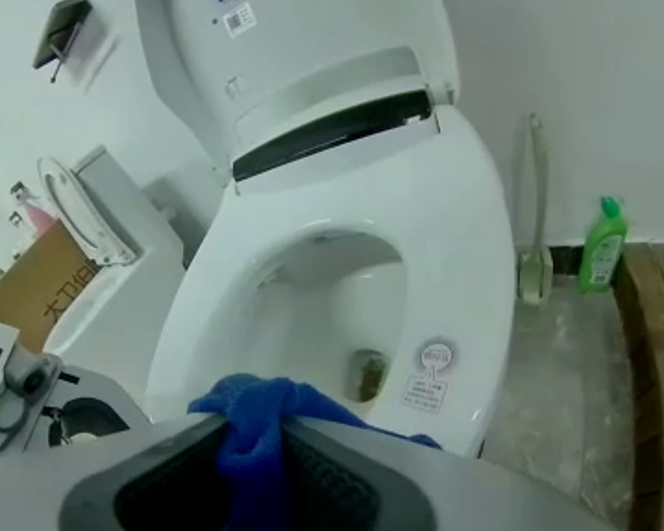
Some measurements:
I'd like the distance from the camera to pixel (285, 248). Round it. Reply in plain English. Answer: Maybe 38 cm.
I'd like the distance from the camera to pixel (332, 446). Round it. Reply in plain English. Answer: Maybe 8 cm.
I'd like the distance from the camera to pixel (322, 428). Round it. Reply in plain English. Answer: Maybe 9 cm.
